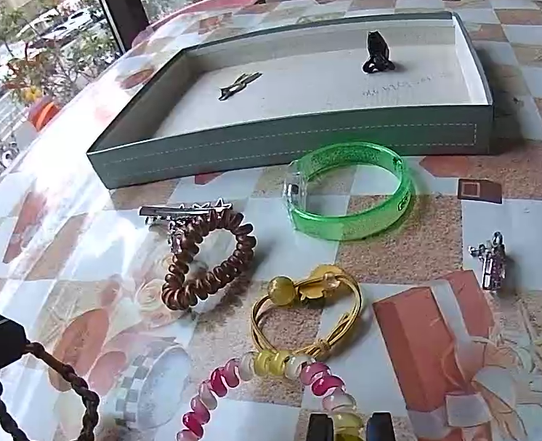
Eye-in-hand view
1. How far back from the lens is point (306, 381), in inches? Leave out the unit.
5.5
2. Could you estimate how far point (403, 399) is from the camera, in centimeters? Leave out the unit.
15.8
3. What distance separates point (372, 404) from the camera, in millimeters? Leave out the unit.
161
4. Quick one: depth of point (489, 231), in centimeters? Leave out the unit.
21.1
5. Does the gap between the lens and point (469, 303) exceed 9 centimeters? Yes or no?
Yes.
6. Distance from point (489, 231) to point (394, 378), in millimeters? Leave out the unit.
97
